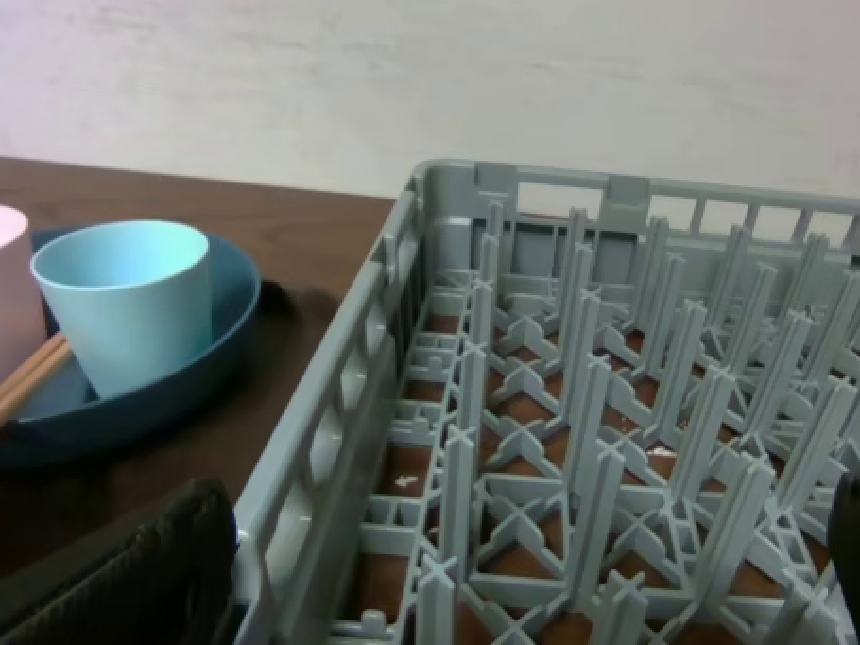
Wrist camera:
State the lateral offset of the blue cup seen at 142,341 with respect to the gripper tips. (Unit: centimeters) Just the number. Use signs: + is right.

-18.1

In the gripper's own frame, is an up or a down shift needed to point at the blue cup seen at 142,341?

down

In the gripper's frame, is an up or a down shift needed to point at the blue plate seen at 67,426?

down

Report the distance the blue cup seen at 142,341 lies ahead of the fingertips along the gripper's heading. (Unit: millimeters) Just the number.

184

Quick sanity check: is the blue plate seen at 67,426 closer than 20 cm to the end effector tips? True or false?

false

